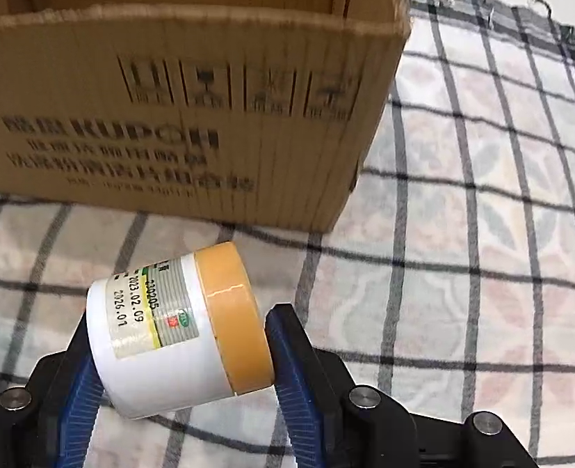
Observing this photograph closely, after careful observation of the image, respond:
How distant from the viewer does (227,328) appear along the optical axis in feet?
0.305

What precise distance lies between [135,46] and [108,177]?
100 millimetres

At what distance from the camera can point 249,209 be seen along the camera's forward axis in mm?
225

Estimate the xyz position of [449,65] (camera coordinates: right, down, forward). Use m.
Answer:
(0.144, -0.136, 0.327)

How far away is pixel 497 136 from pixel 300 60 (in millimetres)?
238

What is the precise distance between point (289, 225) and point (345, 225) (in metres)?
0.038

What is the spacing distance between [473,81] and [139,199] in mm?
281

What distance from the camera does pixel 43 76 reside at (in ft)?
0.436

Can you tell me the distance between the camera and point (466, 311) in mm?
243

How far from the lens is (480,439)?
71mm

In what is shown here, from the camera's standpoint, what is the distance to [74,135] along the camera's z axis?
0.553 ft

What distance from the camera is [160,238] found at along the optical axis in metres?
0.243

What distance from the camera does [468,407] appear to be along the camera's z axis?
22.0 cm

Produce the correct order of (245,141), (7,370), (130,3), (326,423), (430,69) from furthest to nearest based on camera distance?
(430,69) > (130,3) > (7,370) > (245,141) > (326,423)

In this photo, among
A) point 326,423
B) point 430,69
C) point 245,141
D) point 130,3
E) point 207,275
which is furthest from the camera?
point 430,69

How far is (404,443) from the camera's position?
0.229 ft

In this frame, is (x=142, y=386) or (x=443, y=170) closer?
(x=142, y=386)

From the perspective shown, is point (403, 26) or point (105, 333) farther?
point (403, 26)

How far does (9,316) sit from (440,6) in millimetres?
447

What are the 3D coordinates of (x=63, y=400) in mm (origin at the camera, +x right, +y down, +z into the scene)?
(-42, 34, 72)

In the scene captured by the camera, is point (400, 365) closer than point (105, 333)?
No

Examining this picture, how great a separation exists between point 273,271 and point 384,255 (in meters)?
0.067

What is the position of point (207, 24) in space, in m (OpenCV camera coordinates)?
(-0.021, -0.061, 0.113)
